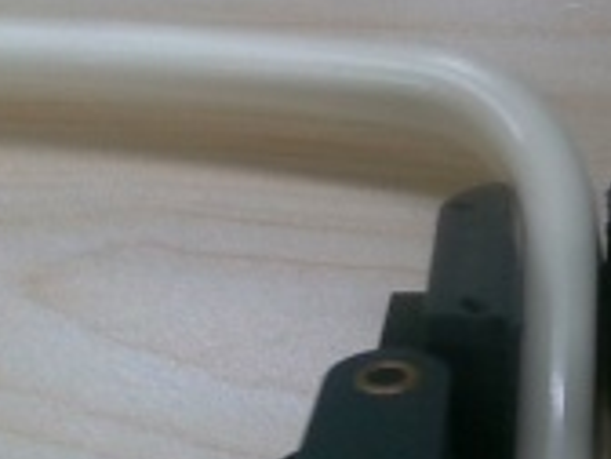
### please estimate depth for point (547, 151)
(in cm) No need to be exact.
9

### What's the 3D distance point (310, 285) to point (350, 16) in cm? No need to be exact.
5

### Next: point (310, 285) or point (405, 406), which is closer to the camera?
point (405, 406)

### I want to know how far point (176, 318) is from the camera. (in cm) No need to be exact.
13

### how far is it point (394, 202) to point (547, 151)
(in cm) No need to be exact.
4

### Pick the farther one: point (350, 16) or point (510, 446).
point (350, 16)

